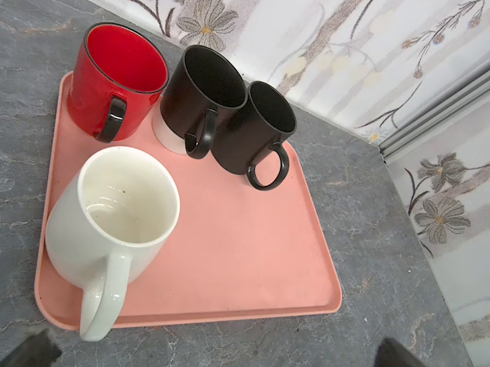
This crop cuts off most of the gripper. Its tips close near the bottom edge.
Input: What's the remaining forward stroke to the all-black mug seen at (255, 132) (cm)? Tell me briefly.
Output: Roughly 31.5cm.
Input: Is the white ceramic mug seen at (113, 217) less than 59cm from the gripper's fingertips?
Output: yes
Input: Please say if the all-black mug seen at (255, 132) is on the left or right of the tool. Tell me briefly.
Output: Pretty sure it's right.
Input: Estimate the left/right move needed to align the gripper with the pink tray seen at (242, 263). In cm, please. Tell me briefly.
Output: About 3.9cm to the right, I think.
Input: How far is the pink tray seen at (242, 263) from where the picture was taken (cm)? Tell me briefly.
Output: 38.7cm, roughly.
